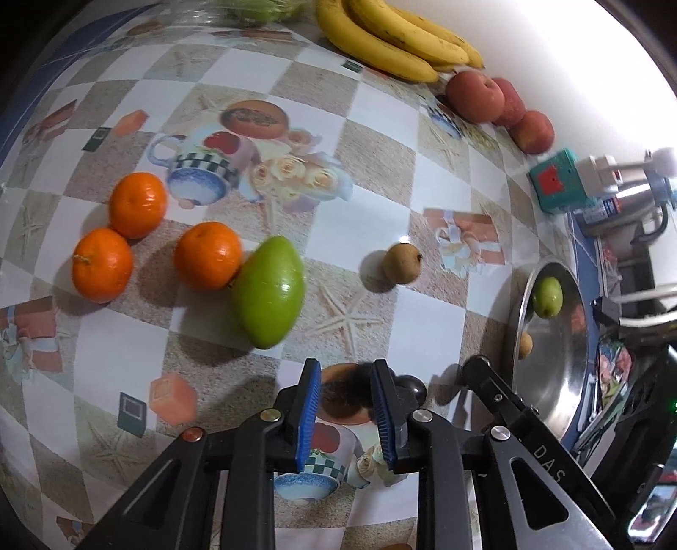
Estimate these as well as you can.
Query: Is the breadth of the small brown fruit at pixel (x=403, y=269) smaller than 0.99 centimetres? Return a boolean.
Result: False
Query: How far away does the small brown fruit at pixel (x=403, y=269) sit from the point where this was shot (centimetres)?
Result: Approx. 15.0 centimetres
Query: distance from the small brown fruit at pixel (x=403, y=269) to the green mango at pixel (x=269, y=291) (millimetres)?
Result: Approx. 80 millimetres
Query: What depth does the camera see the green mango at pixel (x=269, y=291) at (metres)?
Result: Approx. 0.109 metres
